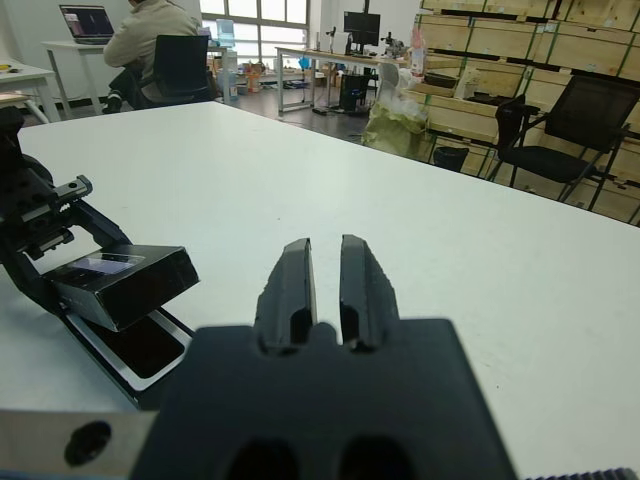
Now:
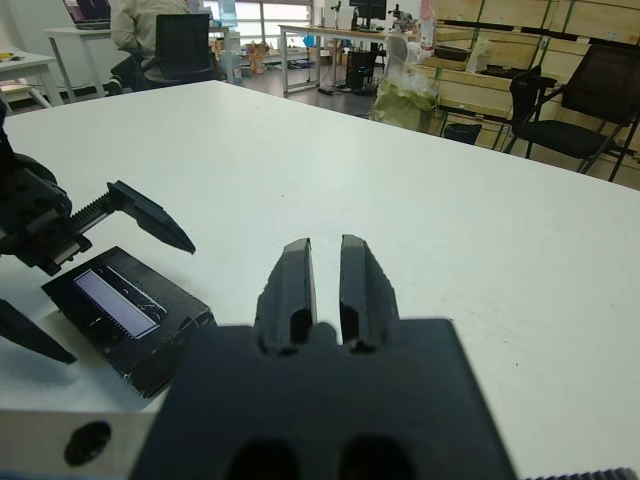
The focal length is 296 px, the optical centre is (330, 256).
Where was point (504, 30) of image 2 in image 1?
[490, 60]
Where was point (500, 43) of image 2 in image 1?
[487, 72]
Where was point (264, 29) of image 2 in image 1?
[261, 50]
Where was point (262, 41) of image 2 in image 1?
[259, 61]
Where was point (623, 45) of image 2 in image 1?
[603, 76]
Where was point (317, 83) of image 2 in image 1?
[311, 103]
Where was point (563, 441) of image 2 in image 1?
[538, 460]
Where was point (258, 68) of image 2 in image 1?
[254, 87]
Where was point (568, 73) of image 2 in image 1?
[551, 102]
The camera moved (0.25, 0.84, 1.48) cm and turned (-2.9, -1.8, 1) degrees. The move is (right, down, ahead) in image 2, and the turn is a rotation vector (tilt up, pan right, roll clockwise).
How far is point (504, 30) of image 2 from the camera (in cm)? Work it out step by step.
Same point in image 1: (490, 60)
Lens distortion: small
Corrected for the turn = (490, 60) rotated by (2.9, 1.8, -1) degrees = (505, 31)
Parallax in x = 505 - 504 = 1 px, too small to triangulate
Depth ≈ 210.2 cm
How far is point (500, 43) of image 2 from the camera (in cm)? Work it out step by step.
Same point in image 1: (487, 72)
Lens distortion: small
Corrected for the turn = (487, 72) rotated by (2.9, 1.8, -1) degrees = (501, 44)
Parallax in x = 501 - 500 = 1 px, too small to triangulate
Depth ≈ 215.0 cm
